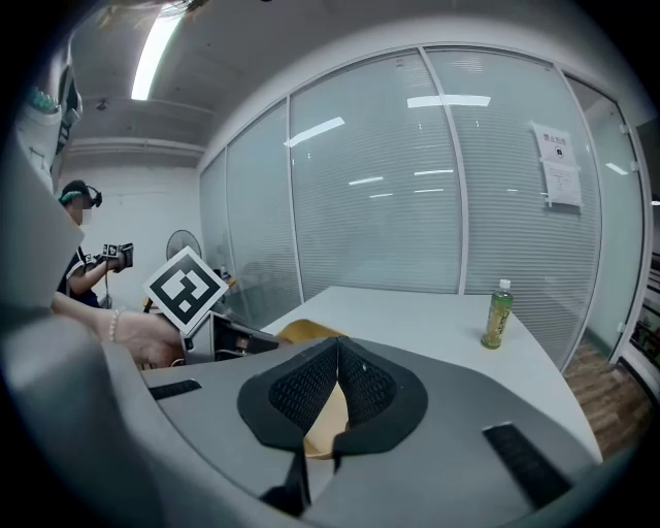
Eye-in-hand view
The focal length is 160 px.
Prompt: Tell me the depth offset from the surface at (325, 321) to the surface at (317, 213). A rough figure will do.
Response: by 41 cm

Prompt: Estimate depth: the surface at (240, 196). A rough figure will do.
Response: I'd estimate 142 cm.

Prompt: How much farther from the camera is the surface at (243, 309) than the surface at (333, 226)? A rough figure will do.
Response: 81 cm behind.

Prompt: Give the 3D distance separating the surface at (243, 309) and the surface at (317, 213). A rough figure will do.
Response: I'd say 161 cm.

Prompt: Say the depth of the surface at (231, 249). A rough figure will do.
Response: Maybe 167 cm.

